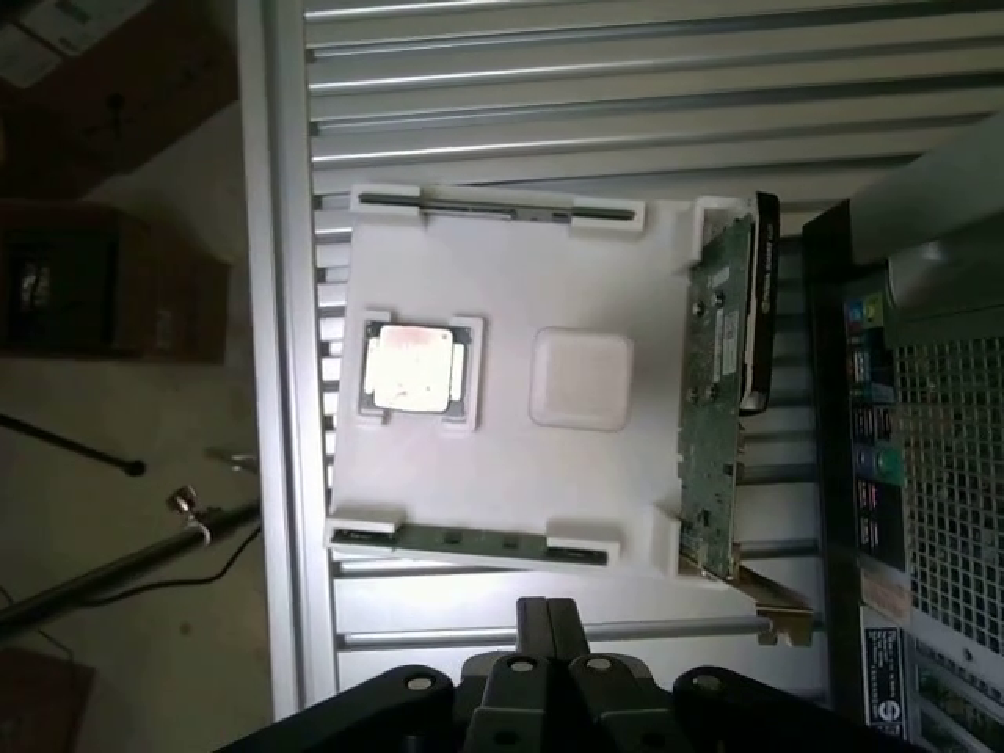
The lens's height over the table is 13.0 inches.
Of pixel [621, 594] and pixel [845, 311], pixel [845, 311] is higher.
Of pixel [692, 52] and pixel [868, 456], pixel [692, 52] is lower.
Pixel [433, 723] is 9.1 inches above the table.
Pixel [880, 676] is 0.7 inches above the table.
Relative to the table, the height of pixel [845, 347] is 0.8 inches.
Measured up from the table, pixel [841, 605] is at 0.6 inches.
